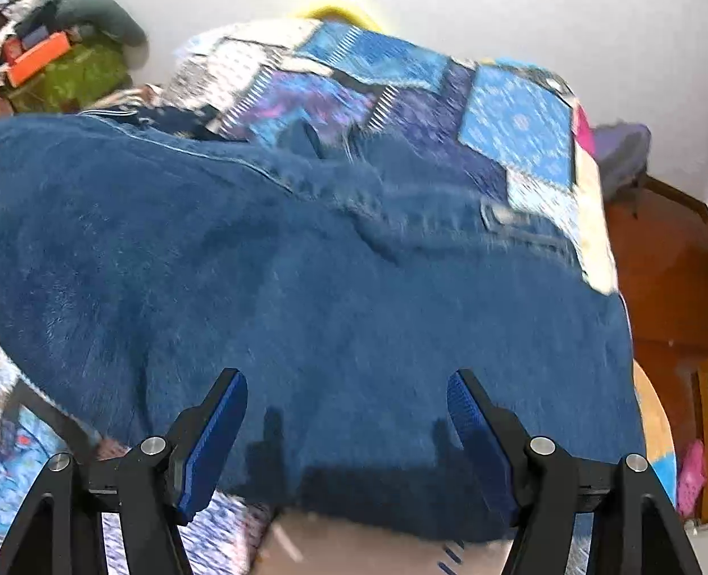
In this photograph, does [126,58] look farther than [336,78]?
Yes

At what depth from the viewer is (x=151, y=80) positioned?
4.081ft

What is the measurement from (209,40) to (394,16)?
33.12 inches

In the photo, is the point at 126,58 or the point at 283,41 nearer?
the point at 283,41

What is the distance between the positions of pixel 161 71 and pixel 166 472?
176.3 cm

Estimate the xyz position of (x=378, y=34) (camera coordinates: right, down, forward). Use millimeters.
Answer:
(50, -467, 524)

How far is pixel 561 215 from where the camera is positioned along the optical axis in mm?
419

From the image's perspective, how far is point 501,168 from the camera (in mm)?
448

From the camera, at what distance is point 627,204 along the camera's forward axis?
1.162 m

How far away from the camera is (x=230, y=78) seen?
45.0 centimetres

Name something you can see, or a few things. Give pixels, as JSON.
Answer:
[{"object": "jacket", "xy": [298, 265]}]

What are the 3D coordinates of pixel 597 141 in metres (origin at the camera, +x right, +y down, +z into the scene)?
(0.912, -0.544, 0.987)

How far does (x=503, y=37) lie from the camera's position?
943 mm

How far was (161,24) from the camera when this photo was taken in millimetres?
996

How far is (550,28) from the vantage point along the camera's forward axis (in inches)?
33.42

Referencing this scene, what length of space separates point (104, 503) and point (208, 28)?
1.574 metres

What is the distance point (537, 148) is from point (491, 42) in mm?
873

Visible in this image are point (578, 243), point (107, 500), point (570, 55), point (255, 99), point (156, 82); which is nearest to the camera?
point (107, 500)
